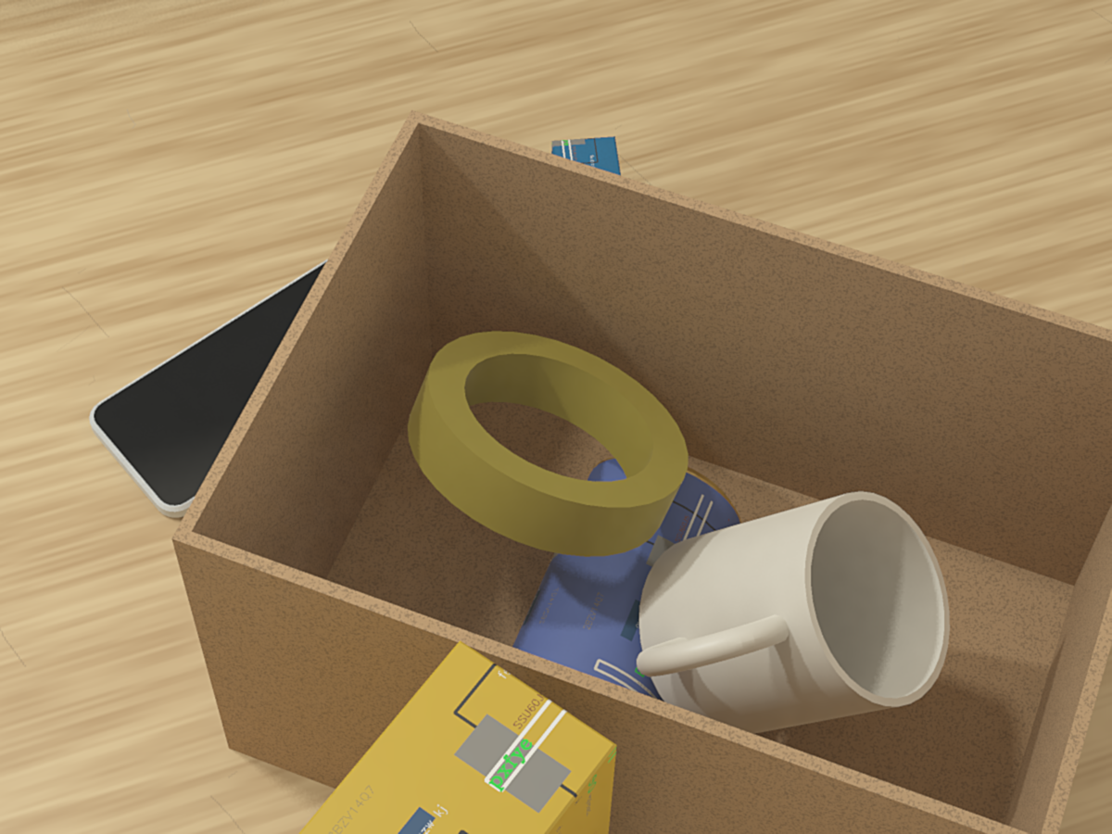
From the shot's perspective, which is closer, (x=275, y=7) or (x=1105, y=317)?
(x=1105, y=317)

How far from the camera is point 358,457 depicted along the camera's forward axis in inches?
35.11

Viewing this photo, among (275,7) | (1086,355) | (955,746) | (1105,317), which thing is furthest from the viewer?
(275,7)

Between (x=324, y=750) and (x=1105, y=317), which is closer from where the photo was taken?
(x=324, y=750)

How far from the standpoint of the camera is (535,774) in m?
0.635

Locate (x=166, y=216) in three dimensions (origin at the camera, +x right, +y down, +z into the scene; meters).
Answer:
(-0.180, -0.093, 1.009)

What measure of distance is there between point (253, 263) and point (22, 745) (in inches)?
9.83

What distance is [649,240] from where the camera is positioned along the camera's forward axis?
82.6 cm

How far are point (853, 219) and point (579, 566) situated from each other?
0.264 m

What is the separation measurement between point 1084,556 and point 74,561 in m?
0.417

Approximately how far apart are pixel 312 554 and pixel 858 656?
0.722 ft

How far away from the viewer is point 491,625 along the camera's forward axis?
89.5cm

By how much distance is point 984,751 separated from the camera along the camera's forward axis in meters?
0.868

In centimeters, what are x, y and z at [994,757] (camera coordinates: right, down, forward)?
(17.4, 13.5, 86.6)

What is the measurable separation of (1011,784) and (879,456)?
0.459 feet

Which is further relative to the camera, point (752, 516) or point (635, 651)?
point (752, 516)

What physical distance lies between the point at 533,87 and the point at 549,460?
0.699 ft

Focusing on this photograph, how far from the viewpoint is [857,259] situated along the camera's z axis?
0.790m

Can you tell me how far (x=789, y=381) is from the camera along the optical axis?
86.6 centimetres

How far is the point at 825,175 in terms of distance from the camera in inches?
40.47

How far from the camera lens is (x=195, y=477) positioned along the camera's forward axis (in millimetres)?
924

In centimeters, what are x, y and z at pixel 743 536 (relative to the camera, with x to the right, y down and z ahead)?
(6.9, 4.4, 79.9)

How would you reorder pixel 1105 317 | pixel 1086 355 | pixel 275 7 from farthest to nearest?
pixel 275 7
pixel 1105 317
pixel 1086 355
